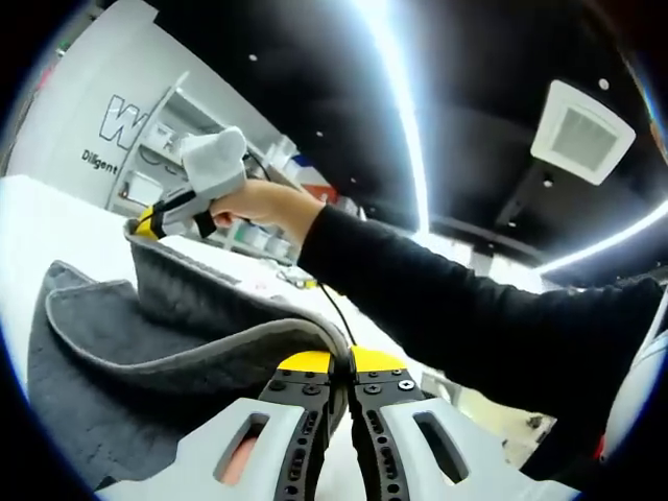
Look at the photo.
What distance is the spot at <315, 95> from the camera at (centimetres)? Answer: The range from the camera to the spot at <315, 95> is 227.5 centimetres.
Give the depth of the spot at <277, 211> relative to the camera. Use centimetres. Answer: Seen from the camera, the spot at <277, 211> lies at a depth of 26.3 centimetres.
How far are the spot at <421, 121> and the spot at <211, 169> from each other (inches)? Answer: The distance of the spot at <421, 121> from the spot at <211, 169> is about 105.0 inches.
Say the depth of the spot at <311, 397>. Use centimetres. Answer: The spot at <311, 397> sits 6.5 centimetres from the camera.
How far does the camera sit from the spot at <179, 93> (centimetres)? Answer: In camera coordinates, the spot at <179, 93> has a depth of 123.9 centimetres.
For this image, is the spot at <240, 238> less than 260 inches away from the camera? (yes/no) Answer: yes
